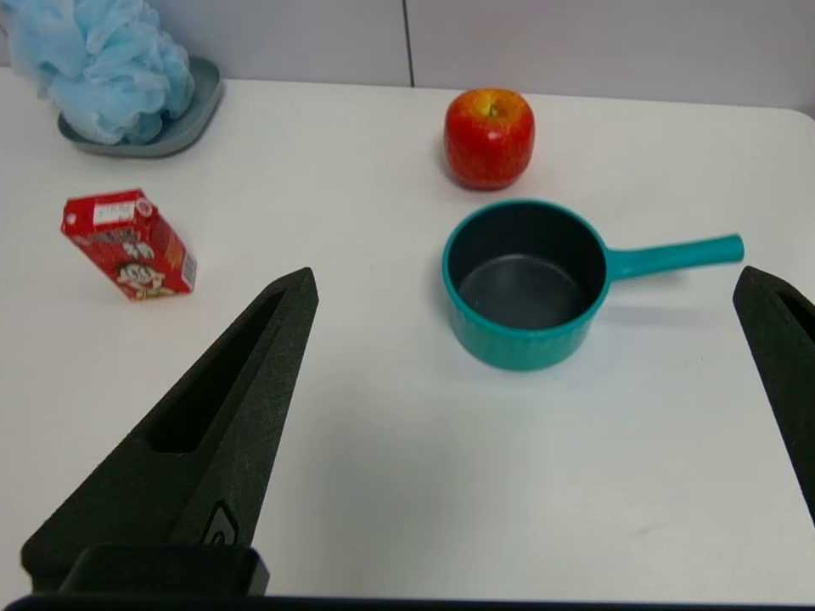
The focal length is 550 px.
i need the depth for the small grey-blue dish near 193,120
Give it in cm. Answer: 51.3 centimetres.
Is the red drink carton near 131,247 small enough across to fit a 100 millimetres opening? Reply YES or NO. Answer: YES.
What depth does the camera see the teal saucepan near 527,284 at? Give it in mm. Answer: 435 millimetres.
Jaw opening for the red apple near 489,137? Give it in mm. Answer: 75 millimetres.
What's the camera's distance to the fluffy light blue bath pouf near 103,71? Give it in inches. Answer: 17.2 inches.
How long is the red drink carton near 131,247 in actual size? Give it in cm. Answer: 9.5 centimetres.
